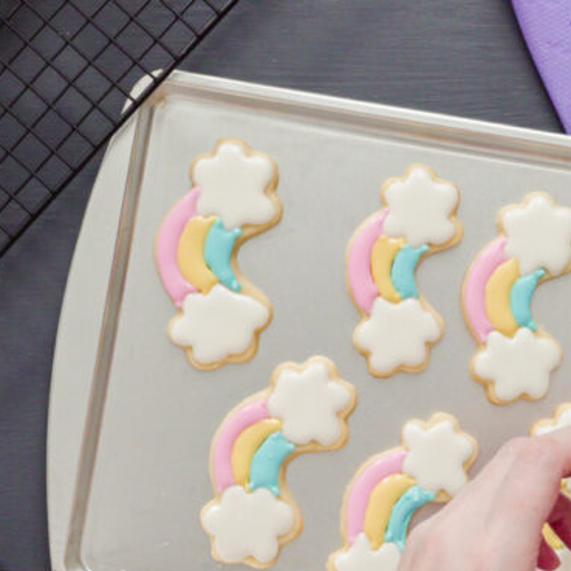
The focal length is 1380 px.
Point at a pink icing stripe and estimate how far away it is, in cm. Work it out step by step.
Location: (172, 246)
Edge pixels: (175, 307), (189, 191)
Apparent span = √((189 − 175)² + (307 − 191)²) = 117 px
True span ≈ 4.9 cm
Distance = focal length × true span ÷ apparent span = 1380 × 4.9 ÷ 117 = 57.8 cm
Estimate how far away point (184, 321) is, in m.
0.580
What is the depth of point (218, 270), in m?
0.580
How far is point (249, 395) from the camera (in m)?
0.585
